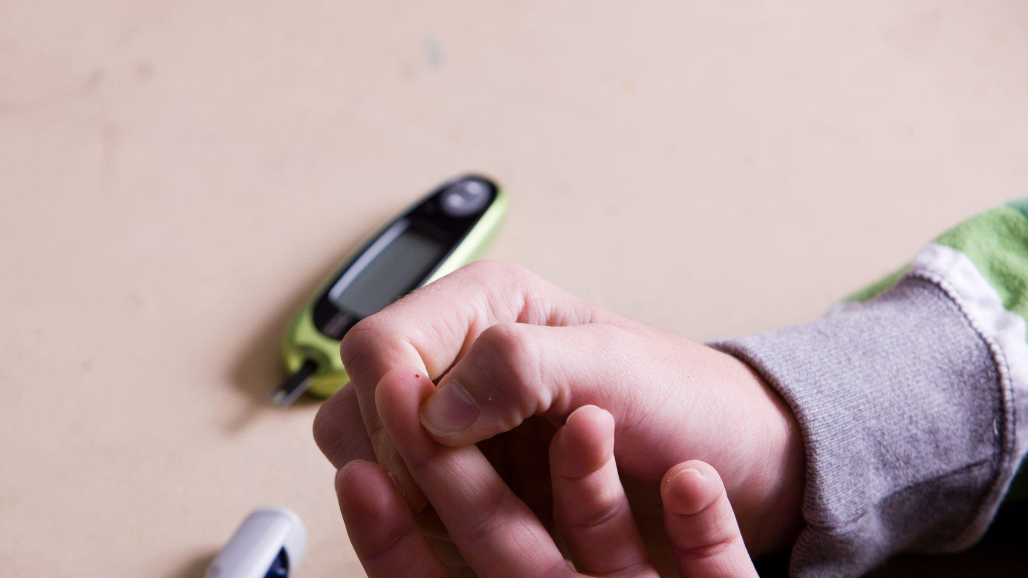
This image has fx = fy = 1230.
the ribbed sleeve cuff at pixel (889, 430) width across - 8.9 cm
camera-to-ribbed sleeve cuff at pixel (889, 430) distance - 35.6 cm
